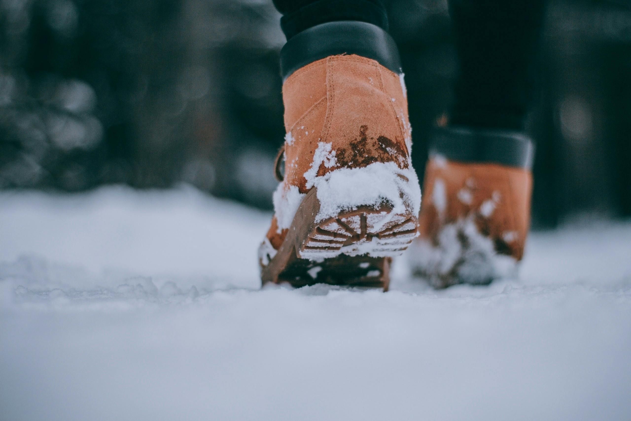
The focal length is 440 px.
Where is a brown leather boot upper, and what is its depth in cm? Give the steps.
Pixel: (337, 127)
Endpoints: (264, 259), (383, 68)
Size in the image = sqrt((383 - 264)^2 + (259 - 68)^2) = 225 px
Actual size ≈ 18.7 cm
Distance from the camera = focal length * actual size / size in the image = 440 * 18.7 / 225 = 36.6 cm
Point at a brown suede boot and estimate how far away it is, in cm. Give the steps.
Pixel: (342, 177)
Endpoints: (330, 283), (366, 24)
Size in the image = sqrt((366 - 330)^2 + (283 - 24)^2) = 261 px
Actual size ≈ 21.2 cm
Distance from the camera = focal length * actual size / size in the image = 440 * 21.2 / 261 = 35.7 cm
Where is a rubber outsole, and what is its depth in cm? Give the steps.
Pixel: (341, 247)
Endpoints: (261, 264), (416, 231)
Size in the image = sqrt((416 - 261)^2 + (264 - 231)^2) = 158 px
Actual size ≈ 12.9 cm
Distance from the camera = focal length * actual size / size in the image = 440 * 12.9 / 158 = 35.9 cm
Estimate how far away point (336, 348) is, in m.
0.28
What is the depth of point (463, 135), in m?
0.53
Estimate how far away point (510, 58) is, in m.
0.53
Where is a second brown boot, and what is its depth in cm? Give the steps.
Pixel: (473, 207)
Endpoints: (454, 284), (492, 131)
Size in the image = sqrt((492 - 454)^2 + (284 - 131)^2) = 158 px
Actual size ≈ 18.3 cm
Distance from the camera = focal length * actual size / size in the image = 440 * 18.3 / 158 = 51.0 cm
